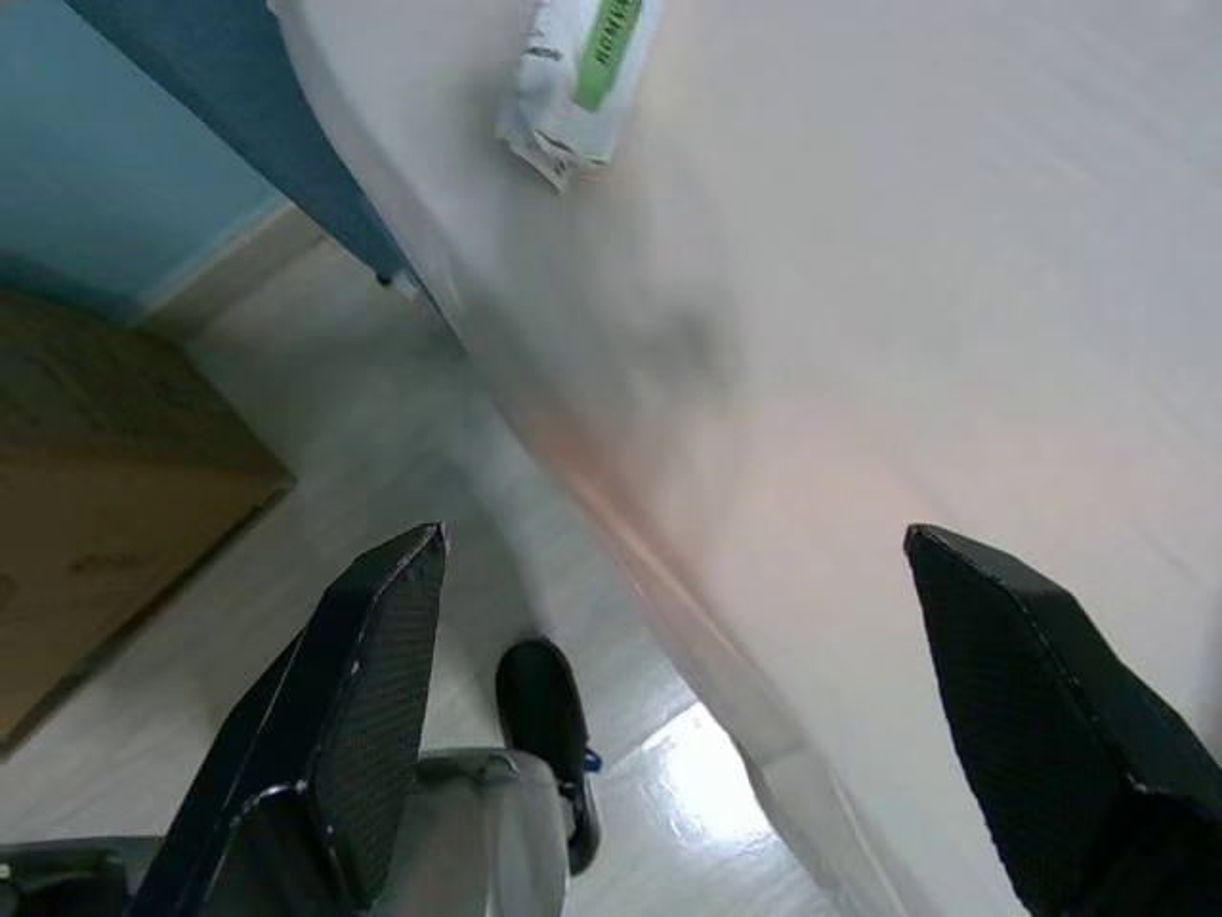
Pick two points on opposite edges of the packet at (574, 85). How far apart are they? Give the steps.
True size ≈ 4.3 cm
Endpoints: (518, 68), (630, 102)
Apparent size = √((630 − 518)² + (102 − 68)²) = 117 px
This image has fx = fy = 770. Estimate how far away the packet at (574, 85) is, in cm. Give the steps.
Depth = focal length × true size ÷ apparent size = 770 × 4.3 ÷ 117 = 28.3 cm
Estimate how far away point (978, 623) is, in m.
0.089
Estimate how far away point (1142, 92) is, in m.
0.273
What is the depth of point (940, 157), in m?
0.273
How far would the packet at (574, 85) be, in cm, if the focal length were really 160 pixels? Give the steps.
Depth = focal length × true size ÷ apparent size = 160 × 4.3 ÷ 117 = 5.9 cm
